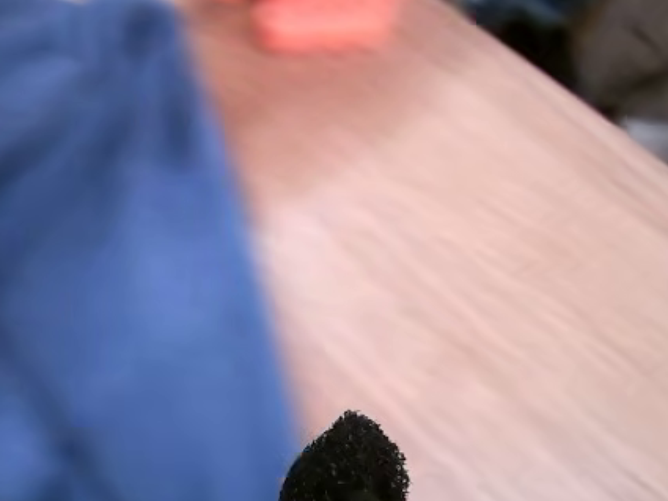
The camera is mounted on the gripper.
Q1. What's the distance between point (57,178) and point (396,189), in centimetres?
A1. Roughly 12.7cm in a straight line.

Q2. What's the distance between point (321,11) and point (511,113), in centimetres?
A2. Roughly 9.5cm in a straight line.

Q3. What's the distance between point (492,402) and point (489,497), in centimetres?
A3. Roughly 2.9cm in a straight line.

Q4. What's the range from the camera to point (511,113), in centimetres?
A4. Estimated at 25.2cm.

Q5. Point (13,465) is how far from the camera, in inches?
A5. 5.7in.

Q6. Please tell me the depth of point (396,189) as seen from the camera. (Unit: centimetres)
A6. Close to 21.8cm.

